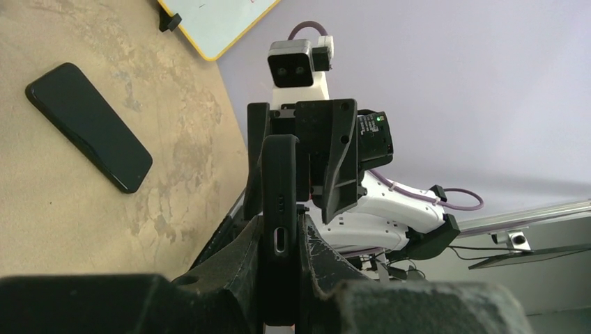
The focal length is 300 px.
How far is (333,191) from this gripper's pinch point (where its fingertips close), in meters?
0.100

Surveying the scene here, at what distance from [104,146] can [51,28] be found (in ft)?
0.429

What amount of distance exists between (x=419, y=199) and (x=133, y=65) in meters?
0.484

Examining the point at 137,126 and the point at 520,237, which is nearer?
the point at 137,126

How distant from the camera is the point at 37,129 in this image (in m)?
0.272

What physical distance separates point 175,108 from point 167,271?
0.861ft

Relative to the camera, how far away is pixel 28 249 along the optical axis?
245 mm

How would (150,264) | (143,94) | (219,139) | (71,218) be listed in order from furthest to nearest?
(219,139)
(143,94)
(150,264)
(71,218)

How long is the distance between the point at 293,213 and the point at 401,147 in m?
0.708

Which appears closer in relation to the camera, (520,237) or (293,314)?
(293,314)

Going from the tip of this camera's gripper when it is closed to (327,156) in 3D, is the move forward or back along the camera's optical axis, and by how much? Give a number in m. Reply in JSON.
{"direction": "forward", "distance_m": 0.146}

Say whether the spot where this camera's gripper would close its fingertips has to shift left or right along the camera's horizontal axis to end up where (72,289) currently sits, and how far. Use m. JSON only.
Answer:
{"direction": "left", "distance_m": 0.017}

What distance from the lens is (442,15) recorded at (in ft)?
2.111

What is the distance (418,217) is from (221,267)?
46.4cm

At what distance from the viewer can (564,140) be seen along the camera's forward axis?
2.313 ft

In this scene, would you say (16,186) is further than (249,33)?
No

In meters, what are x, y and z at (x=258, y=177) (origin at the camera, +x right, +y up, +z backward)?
(-0.034, -0.006, -0.252)

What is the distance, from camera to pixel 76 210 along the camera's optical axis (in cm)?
29.1

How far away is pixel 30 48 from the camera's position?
283 mm

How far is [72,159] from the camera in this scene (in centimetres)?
29.8

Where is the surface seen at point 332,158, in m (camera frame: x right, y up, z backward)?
(0.027, 0.009, -0.251)

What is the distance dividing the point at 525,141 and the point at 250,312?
0.856 m

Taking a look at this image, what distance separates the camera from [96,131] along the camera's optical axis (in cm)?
32.4

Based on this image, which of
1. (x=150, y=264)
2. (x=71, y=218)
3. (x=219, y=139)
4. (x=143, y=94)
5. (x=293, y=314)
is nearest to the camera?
(x=293, y=314)

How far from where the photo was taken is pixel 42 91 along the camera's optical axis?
27.7 centimetres

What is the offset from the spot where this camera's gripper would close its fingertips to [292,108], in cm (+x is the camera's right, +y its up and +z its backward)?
(0.0, 8.9, -16.1)

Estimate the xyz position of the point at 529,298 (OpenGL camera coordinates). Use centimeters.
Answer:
(188.8, -105.7, -243.8)
